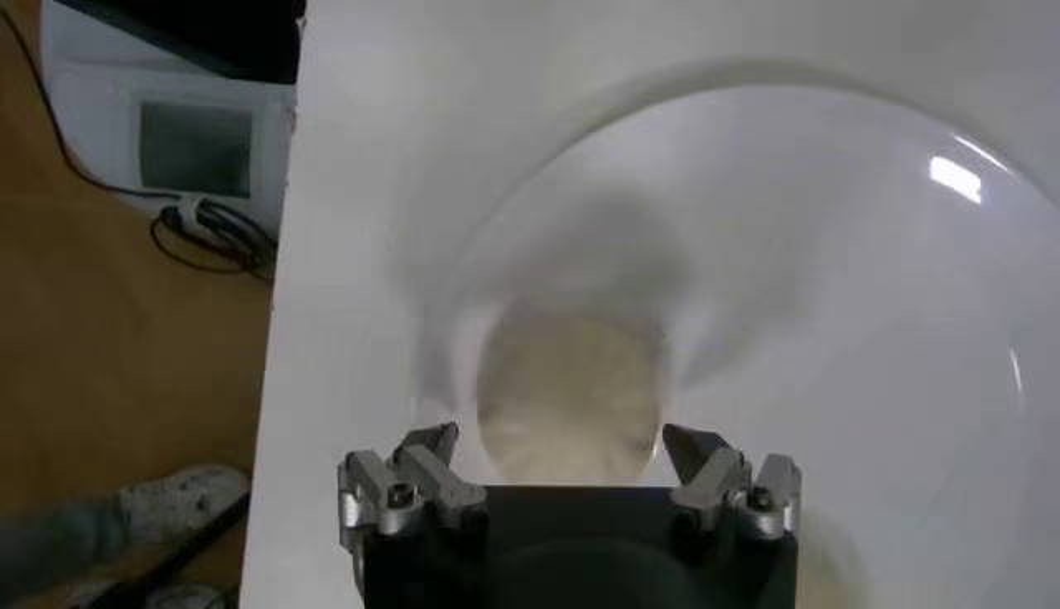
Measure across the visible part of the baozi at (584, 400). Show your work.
Actual size ≈ 8.3 cm
Edges: (479, 400), (656, 400)
Size in the image = 656 − 479 = 177 px
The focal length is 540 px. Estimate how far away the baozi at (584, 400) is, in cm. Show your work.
Depth = focal length × actual size / size in the image = 540 × 8.3 / 177 = 25.3 cm
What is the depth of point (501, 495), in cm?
16.2
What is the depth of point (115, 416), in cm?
102.0
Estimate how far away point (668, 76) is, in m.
0.261
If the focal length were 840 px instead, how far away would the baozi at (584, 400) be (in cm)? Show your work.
Depth = focal length × actual size / size in the image = 840 × 8.3 / 177 = 39.4 cm
